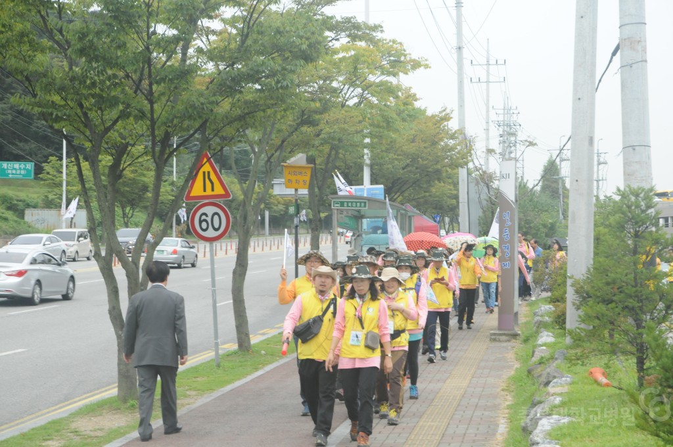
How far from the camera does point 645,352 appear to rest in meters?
7.29

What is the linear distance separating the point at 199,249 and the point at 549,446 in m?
57.1

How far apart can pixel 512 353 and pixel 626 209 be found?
255 inches

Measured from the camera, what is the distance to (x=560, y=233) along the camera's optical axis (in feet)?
130

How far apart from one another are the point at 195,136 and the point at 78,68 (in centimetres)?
264

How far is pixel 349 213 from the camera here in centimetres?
2389

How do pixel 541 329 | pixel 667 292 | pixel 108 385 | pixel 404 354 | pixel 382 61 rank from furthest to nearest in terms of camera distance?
pixel 382 61
pixel 541 329
pixel 108 385
pixel 404 354
pixel 667 292

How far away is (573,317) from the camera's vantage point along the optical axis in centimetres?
1118

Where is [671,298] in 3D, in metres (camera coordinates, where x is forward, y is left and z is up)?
(7.29, -2.99, -0.67)

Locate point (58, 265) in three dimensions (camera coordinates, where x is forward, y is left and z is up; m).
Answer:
(22.92, 7.81, -1.17)

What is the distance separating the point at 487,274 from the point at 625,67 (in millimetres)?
10176

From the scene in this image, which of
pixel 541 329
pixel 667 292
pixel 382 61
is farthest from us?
pixel 382 61

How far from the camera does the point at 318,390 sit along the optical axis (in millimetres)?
8141

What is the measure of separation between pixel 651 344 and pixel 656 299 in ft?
7.65

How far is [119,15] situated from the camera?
935 centimetres

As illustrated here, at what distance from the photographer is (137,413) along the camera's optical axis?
9367mm

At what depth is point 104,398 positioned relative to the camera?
10766mm

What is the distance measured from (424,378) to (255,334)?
6918 millimetres

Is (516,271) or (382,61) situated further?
(382,61)

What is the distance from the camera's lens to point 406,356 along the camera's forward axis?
30.2 feet

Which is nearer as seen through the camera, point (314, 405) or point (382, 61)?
point (314, 405)

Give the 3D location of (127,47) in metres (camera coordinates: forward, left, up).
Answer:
(9.59, 2.46, 2.07)

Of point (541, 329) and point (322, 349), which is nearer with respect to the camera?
point (322, 349)
